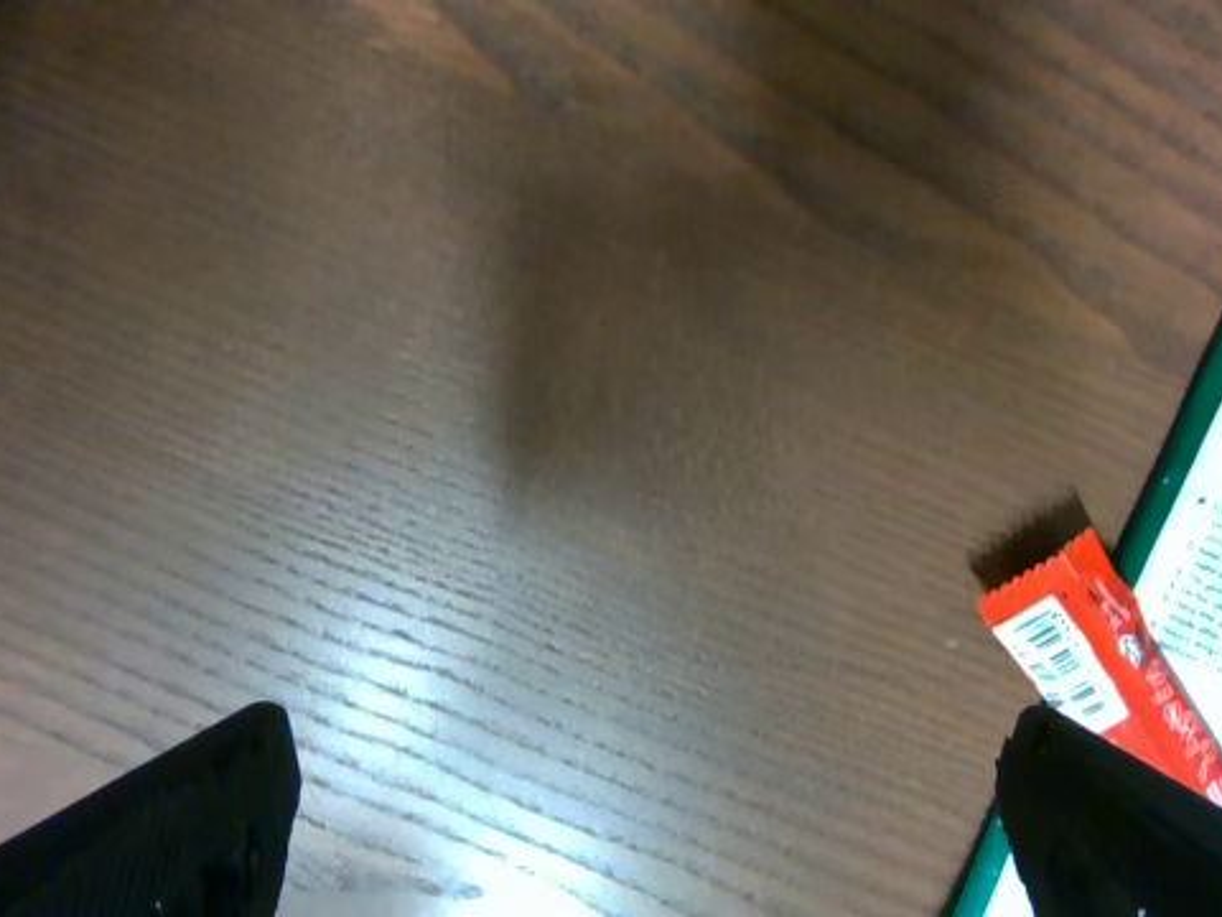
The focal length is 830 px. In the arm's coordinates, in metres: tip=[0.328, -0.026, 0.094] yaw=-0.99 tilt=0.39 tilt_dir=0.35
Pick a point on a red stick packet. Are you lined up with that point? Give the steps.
Red stick packet: pixel (1062, 620)
Spot straight below the gripper: (600, 568)
Offset right in the image ≈ 0.107 m
Offset up in the image ≈ -0.009 m
Image right, in the arm's axes = (cos(yaw), sin(yaw)) = (cos(-0.99), sin(-0.99)) = (0.549, -0.836)
Image up, in the arm's axes = (-sin(yaw), cos(yaw)) = (0.836, 0.549)
Move = offset right × image right + offset up × image up = 0.107 × (0.549, -0.836) + (-0.009) × (0.836, 0.549) = (0.051, -0.094) m
Goal = tip + move = (0.328, -0.026) + (0.051, -0.094) = (0.379, -0.120) m
Distance to move = √(0.051² + (-0.094)²) = 0.107 m
Lined up (within 0.02 m)? 0.107 ≥ 0.02, so no
